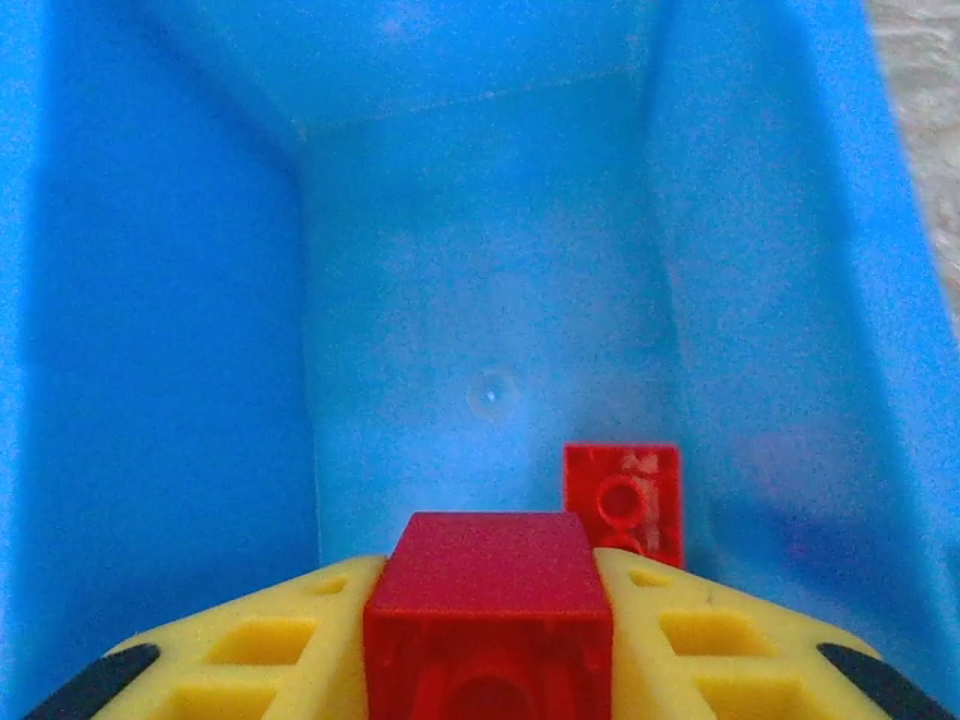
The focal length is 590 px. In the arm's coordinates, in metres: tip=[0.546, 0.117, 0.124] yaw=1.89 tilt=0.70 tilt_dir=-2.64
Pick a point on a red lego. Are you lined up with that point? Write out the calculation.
Red lego: pixel (488, 618)
Where the gripper would land if lowered straight down: (488, 582)
Offset right in the picture ≈ 0.003 m
Offset up in the picture ≈ -0.002 m
Picture right, in the arm's axes = (cos(yaw), sin(yaw)) = (cos(1.89), sin(1.89)) = (-0.314, 0.949)
Picture up, in the arm's axes = (-sin(yaw), cos(yaw)) = (-0.949, -0.314)
Move = offset right * picture right + offset up * picture up = 0.003 * (-0.314, 0.949) + (-0.002) * (-0.949, -0.314) = (0.001, 0.003) m
Goal = tip + move = (0.546, 0.117) + (0.001, 0.003) = (0.547, 0.120) m
Length of the move = sqrt(0.001^2 + 0.003^2) = 0.003 m
Lined up (within 0.02 m)? 0.003 < 0.02, so yes
